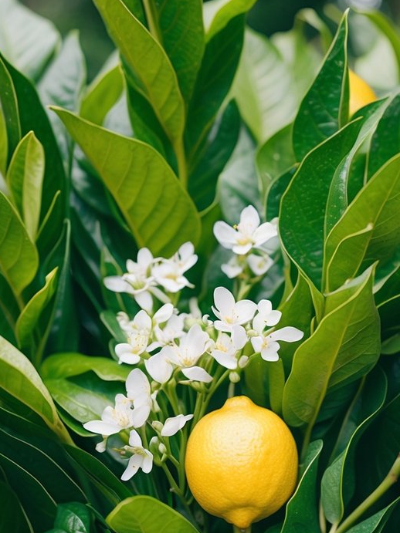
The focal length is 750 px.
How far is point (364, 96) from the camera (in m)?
0.620
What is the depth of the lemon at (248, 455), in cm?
43.8
